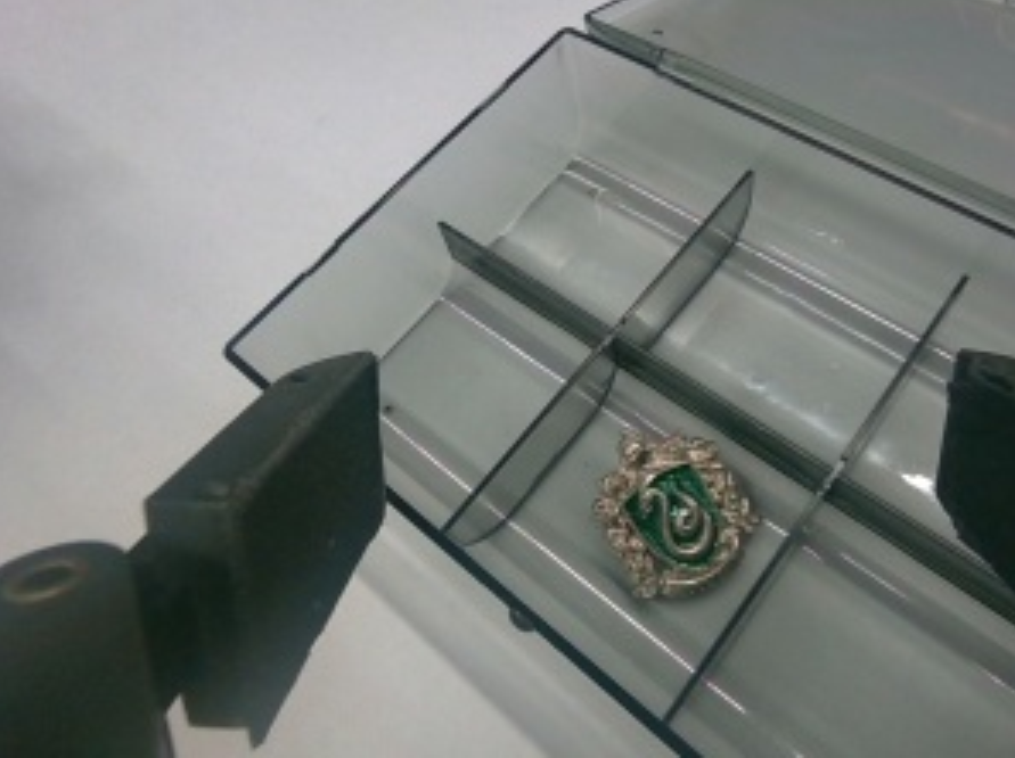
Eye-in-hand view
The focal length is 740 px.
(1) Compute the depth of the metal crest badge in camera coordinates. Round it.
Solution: ~7in
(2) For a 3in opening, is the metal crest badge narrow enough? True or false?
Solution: true
